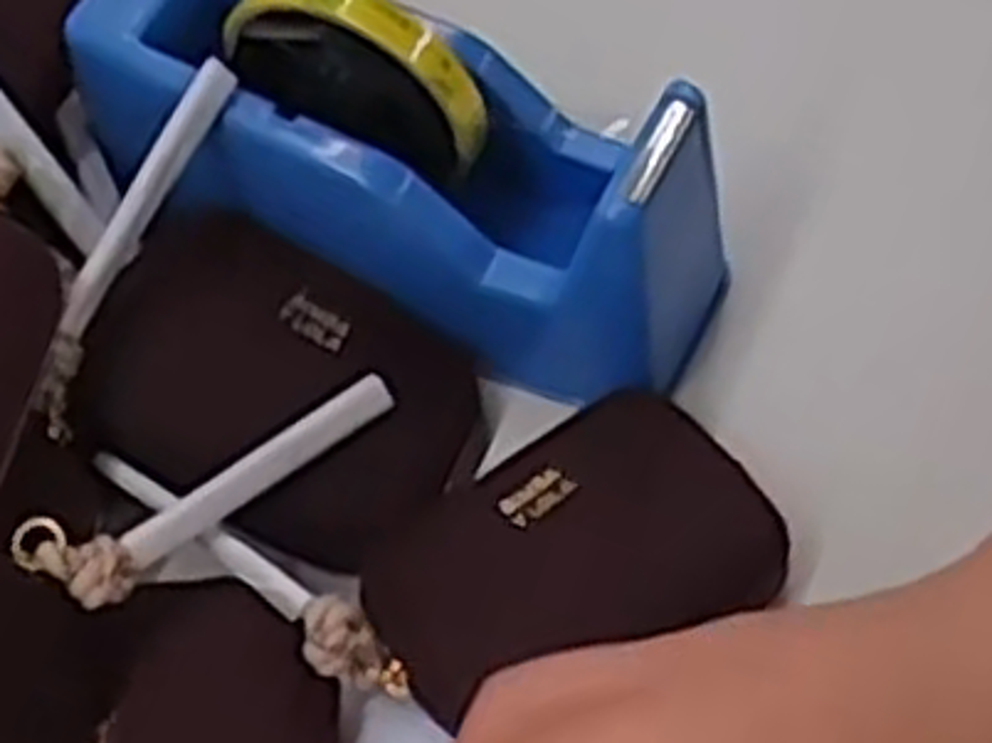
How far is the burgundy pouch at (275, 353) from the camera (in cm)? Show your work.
Edge pixels: (117, 284), (469, 474)
True size ≈ 12.2 cm
Apparent size = √((469 - 117)² + (474 - 284)²) = 400 px
Focal length ≈ 1610 px
Depth = focal length × true size / apparent size = 1610 × 12.2 / 400 = 49.1 cm
